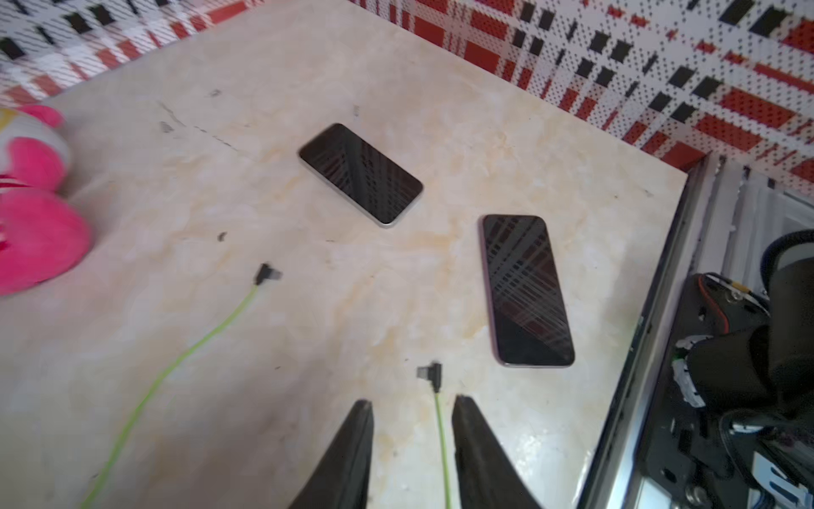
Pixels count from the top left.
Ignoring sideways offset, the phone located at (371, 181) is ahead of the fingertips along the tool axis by 27 cm.
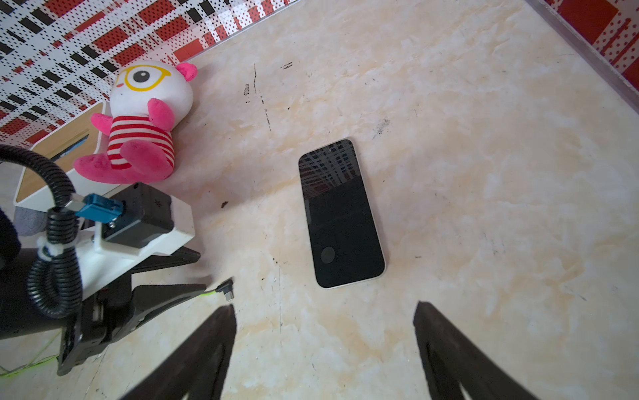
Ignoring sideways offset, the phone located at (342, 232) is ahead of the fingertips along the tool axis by 13 cm.
